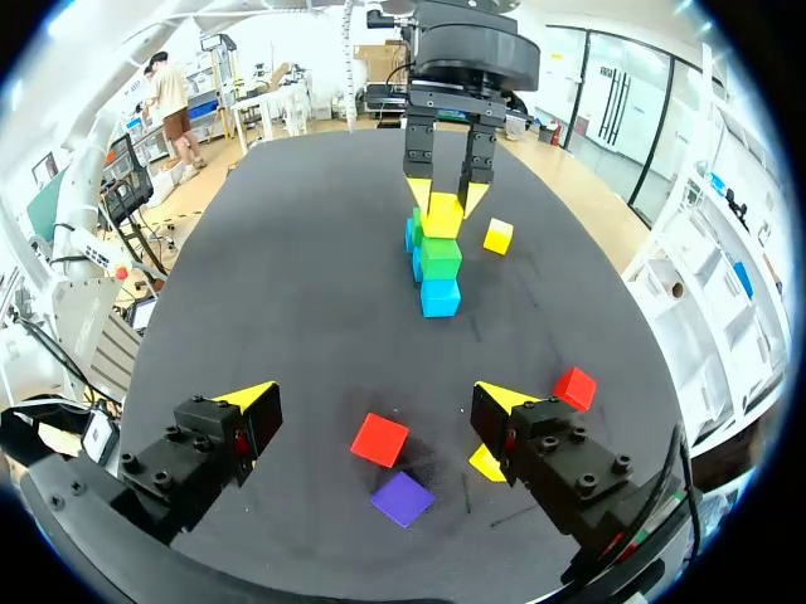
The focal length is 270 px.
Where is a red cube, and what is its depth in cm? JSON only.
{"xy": [379, 441], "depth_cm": 15.7}
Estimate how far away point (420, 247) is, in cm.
27.0
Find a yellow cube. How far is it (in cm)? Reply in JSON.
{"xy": [499, 233], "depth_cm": 29.9}
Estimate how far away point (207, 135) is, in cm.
305.3
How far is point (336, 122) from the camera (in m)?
3.08
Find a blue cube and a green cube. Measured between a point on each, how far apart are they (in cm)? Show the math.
Blue cube: at (441, 296), depth ≈ 23.5 cm
Green cube: at (441, 252), depth ≈ 22.6 cm
Gap in the image plane ≈ 3.8 cm
Depth gap = 23.5 − 22.6 = 0.9 cm
Distance = √(gap in the image plane² + depth gap²) = √(3.8² + 0.9²) = 3.9 cm
